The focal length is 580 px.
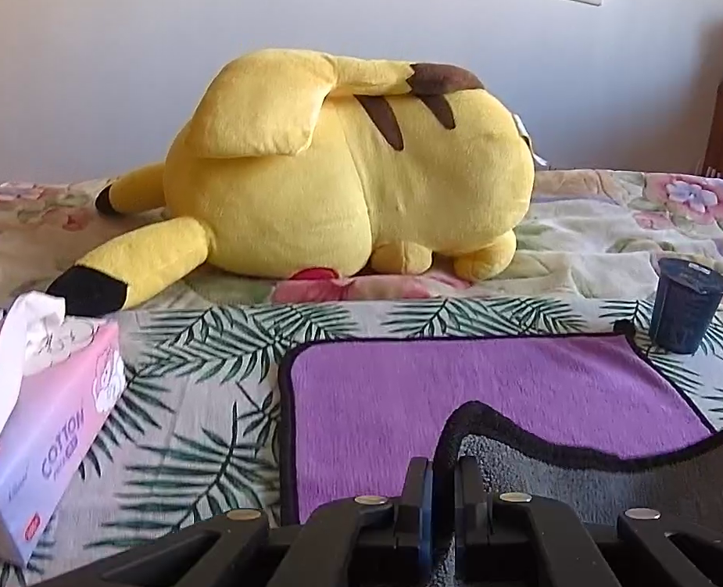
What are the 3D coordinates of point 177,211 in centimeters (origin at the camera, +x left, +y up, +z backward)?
(17.8, 8.0, -53.7)

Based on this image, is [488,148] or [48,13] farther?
[48,13]

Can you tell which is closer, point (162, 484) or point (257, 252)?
point (162, 484)

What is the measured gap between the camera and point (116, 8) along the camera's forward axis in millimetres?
1345

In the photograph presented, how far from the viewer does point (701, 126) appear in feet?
5.385

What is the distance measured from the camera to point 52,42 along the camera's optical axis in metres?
1.352

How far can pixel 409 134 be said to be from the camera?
1.871 feet

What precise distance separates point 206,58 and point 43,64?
0.491 meters

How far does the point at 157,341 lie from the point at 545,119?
148.6 cm

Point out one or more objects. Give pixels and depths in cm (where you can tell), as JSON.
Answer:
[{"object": "yellow plush toy", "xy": [349, 177], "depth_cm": 55.6}, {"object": "purple towel", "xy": [488, 397]}, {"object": "pink tissue box", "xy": [12, 428], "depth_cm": 24.1}, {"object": "dark blue cup", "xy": [685, 303], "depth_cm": 42.7}]

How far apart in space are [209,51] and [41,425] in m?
1.406

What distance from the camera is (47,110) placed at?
4.716 ft

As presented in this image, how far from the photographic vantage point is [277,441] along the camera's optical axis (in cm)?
33.0

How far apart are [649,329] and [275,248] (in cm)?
34.9

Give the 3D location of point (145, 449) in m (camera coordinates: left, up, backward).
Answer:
(0.130, -0.088, -0.319)

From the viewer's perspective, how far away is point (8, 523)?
0.713ft

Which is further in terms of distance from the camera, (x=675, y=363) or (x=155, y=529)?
(x=675, y=363)

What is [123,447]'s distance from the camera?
0.319 m
